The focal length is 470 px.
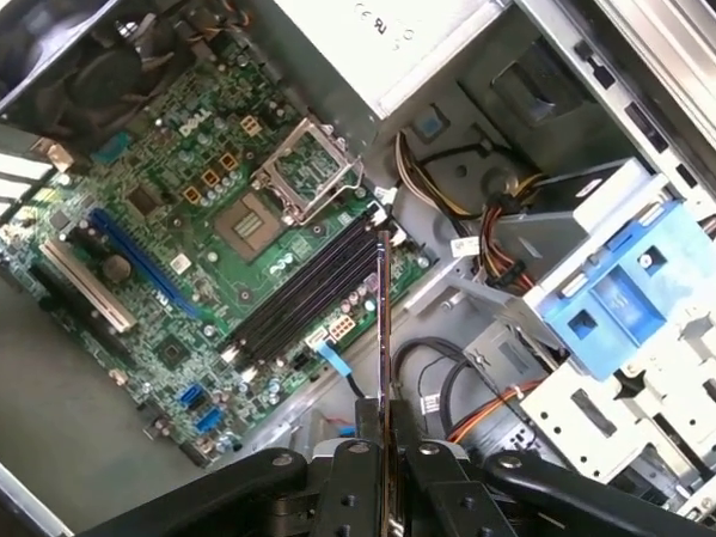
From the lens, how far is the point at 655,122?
215 mm

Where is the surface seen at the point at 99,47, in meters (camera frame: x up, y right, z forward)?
(0.108, -0.126, 0.227)

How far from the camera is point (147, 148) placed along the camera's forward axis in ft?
1.155

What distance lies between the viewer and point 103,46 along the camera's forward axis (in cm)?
22.9

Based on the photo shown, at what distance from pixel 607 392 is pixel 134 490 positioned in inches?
11.30

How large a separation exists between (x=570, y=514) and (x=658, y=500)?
198 millimetres

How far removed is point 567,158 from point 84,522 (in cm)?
35.4

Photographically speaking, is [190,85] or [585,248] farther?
[190,85]

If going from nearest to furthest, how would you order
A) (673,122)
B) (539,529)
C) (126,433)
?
(539,529) < (673,122) < (126,433)

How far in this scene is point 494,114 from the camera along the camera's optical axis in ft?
1.190

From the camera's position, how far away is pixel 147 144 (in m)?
0.352

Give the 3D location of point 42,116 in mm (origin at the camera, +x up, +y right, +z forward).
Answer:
(76, -158, 232)

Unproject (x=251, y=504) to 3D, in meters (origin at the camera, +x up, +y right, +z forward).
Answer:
(-0.050, -0.022, 0.098)

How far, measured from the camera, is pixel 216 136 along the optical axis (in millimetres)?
354

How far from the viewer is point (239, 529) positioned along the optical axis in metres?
0.098

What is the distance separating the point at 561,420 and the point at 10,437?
0.293 m

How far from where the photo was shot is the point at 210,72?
0.350m

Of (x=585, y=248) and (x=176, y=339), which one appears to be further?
(x=176, y=339)

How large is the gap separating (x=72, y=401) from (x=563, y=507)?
12.80 inches

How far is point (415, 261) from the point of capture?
14.49 inches

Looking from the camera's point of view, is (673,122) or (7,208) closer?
(673,122)

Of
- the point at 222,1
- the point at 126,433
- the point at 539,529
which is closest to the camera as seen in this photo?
the point at 539,529

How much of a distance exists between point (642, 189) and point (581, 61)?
0.065 meters
